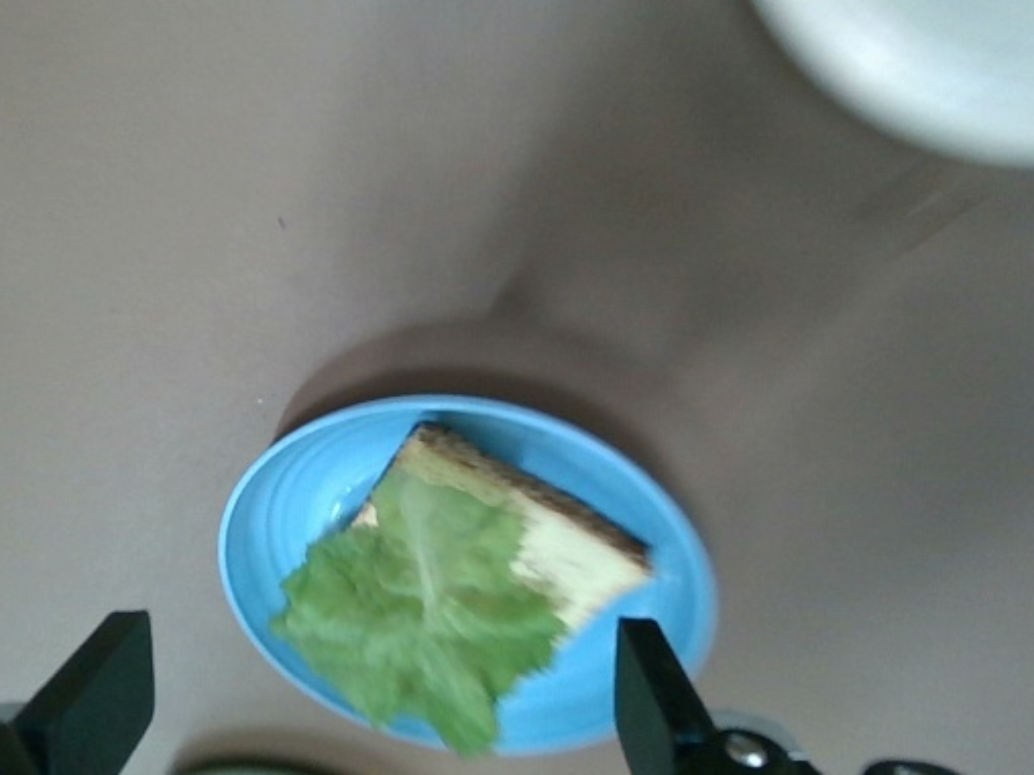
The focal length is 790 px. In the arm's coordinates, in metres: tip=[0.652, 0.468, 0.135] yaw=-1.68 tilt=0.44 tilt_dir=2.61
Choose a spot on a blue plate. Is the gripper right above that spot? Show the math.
Blue plate: pixel (300, 495)
Where the gripper would land: (479, 330)
Gap right in the picture ≈ -0.068 m
Gap up in the picture ≈ -0.071 m
Picture right, in the arm's axes = (cos(yaw), sin(yaw)) = (cos(-1.68), sin(-1.68)) = (-0.109, -0.994)
Picture up, in the arm's axes = (-sin(yaw), cos(yaw)) = (0.994, -0.109)
Move = gap right * picture right + gap up * picture up = -0.068 * (-0.109, -0.994) + (-0.071) * (0.994, -0.109) = (-0.063, 0.075) m
Target = tip + move = (0.652, 0.468) + (-0.063, 0.075) = (0.589, 0.543) m
Distance to move = sqrt((-0.063)^2 + 0.075^2) = 0.098 m
Lined up (within 0.02 m)? 0.098 >= 0.02, so no
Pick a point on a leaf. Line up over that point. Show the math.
Leaf: pixel (412, 613)
Where the gripper would land: (479, 330)
Gap right in the picture ≈ -0.021 m
Gap up in the picture ≈ -0.111 m
Picture right, in the arm's axes = (cos(yaw), sin(yaw)) = (cos(-1.68), sin(-1.68)) = (-0.109, -0.994)
Picture up, in the arm's axes = (-sin(yaw), cos(yaw)) = (0.994, -0.109)
Move = gap right * picture right + gap up * picture up = -0.021 * (-0.109, -0.994) + (-0.111) * (0.994, -0.109) = (-0.108, 0.033) m
Target = tip + move = (0.652, 0.468) + (-0.108, 0.033) = (0.544, 0.501) m
Distance to move = sqrt((-0.108)^2 + 0.033^2) = 0.113 m
Lined up already (within 0.02 m)? 0.113 >= 0.02, so no
